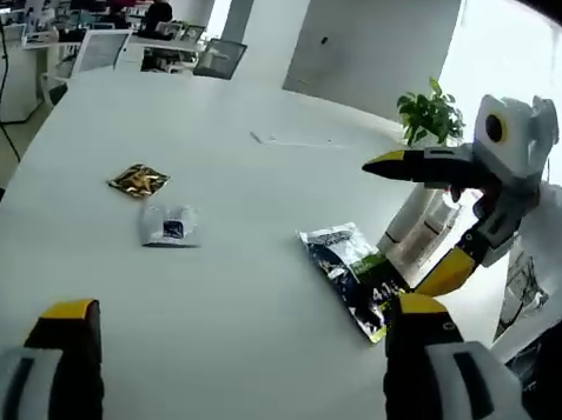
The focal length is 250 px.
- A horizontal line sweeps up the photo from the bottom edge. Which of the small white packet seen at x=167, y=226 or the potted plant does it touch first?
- the small white packet
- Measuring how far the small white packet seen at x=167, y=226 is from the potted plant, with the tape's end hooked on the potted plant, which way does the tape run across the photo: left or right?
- left
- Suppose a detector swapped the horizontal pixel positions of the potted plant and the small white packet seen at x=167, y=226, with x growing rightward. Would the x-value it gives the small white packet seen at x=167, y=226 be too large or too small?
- too large
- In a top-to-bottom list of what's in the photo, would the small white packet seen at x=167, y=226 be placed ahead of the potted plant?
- no
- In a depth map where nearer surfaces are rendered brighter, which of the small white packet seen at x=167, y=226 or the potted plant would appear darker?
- the potted plant
